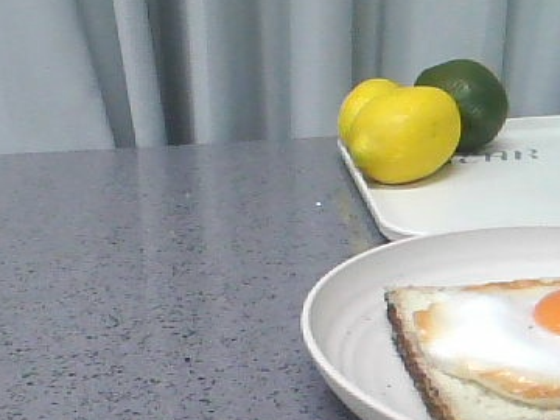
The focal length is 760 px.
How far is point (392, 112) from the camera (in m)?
0.493
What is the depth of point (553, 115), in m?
0.680
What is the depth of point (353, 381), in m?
0.281
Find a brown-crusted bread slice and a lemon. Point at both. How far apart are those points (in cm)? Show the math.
Brown-crusted bread slice: pixel (472, 413), depth: about 23.8 cm
Lemon: pixel (403, 136), depth: about 48.9 cm
Gap across the image: about 14.7 cm
Depth gap = 48.9 - 23.8 = 25.1 cm
Total distance = sqrt(gap across the image^2 + depth gap^2) = sqrt(14.7^2 + 25.1^2) = 29.1 cm
